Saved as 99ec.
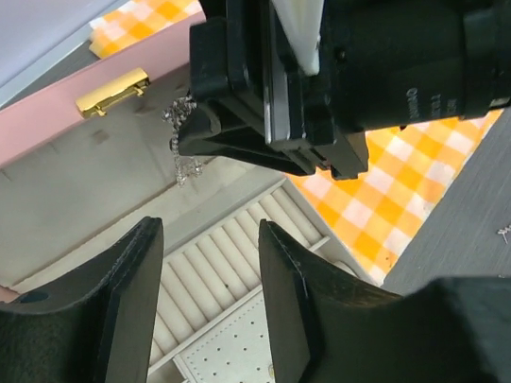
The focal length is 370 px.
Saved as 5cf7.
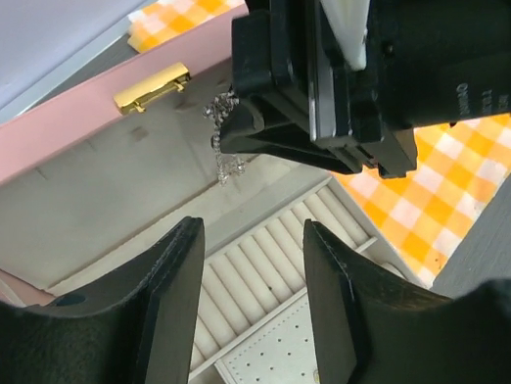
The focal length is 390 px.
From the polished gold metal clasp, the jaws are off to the right as seen in the photo.
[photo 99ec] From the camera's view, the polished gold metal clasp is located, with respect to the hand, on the left.
